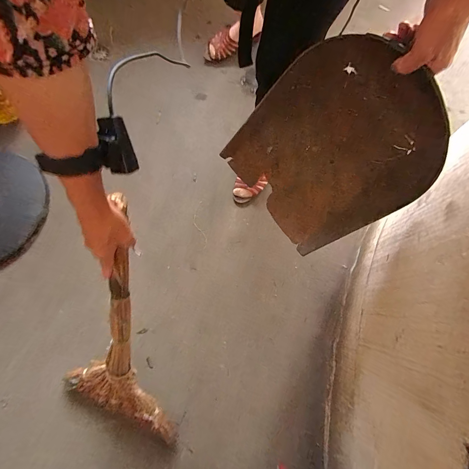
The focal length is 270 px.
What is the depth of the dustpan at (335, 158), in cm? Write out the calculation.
Endpoints: (267, 207), (431, 73)
Physical span ≈ 36.5 cm
Span in the image = √((431 - 267)² + (207 - 73)²) = 212 px
Depth = focal length × physical span / span in the image = 270 × 36.5 / 212 = 46.5 cm
